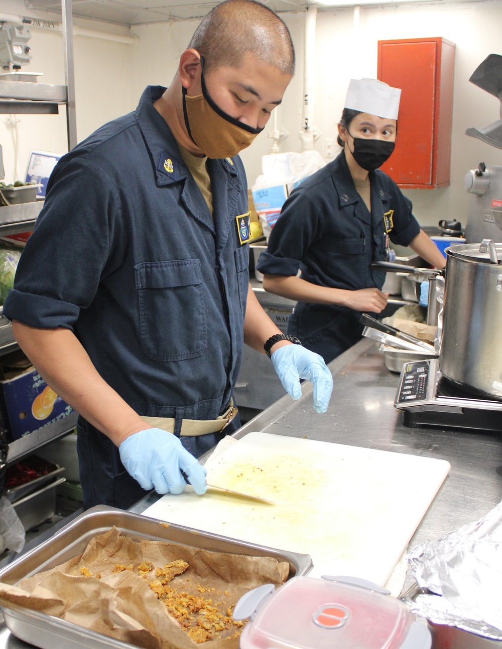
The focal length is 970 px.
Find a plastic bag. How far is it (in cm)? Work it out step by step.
Pixel: (281, 182)
Endpoints: (258, 214), (307, 150)
Size in pixels = sqrt((307 - 258)**2 + (214 - 150)**2) = 81 px
True size ~ 33.4 cm
Depth = focal length * true size / size in pixels = 970 * 33.4 / 81 = 400.0 cm
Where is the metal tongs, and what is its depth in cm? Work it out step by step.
Pixel: (393, 335)
Endpoints: (359, 321), (435, 352)
Size in pixels = sqrt((435 - 359)**2 + (352 - 321)**2) = 82 px
True size ~ 20.4 cm
Depth = focal length * true size / size in pixels = 970 * 20.4 / 82 = 241.3 cm
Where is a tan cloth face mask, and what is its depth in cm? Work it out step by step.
Pixel: (215, 126)
Endpoints: (182, 88), (240, 150)
Size in pixels = sqrt((240 - 182)**2 + (150 - 88)**2) = 85 px
True size ~ 16.3 cm
Depth = focal length * true size / size in pixels = 970 * 16.3 / 85 = 186.0 cm
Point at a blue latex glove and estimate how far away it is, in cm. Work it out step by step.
Pixel: (161, 462)
Endpoints: (122, 443), (207, 487)
Size in pixels = sqrt((207 - 122)**2 + (487 - 443)**2) = 96 px
True size ~ 17.2 cm
Depth = focal length * true size / size in pixels = 970 * 17.2 / 96 = 173.8 cm
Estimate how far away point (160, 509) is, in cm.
173.3
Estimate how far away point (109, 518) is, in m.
1.613
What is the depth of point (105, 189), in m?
1.801
